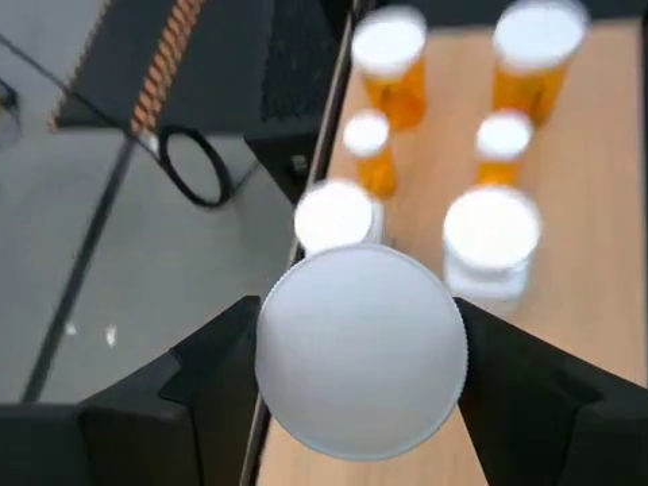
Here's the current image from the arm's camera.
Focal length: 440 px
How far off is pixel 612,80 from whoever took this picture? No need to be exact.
11 in

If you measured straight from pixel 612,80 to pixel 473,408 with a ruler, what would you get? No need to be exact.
11 in

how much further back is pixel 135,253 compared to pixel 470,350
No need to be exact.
55 in

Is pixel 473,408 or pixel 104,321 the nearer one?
pixel 473,408

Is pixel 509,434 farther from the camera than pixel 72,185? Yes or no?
no

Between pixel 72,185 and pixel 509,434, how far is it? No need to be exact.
76 in

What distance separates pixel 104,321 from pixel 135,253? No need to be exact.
10 in

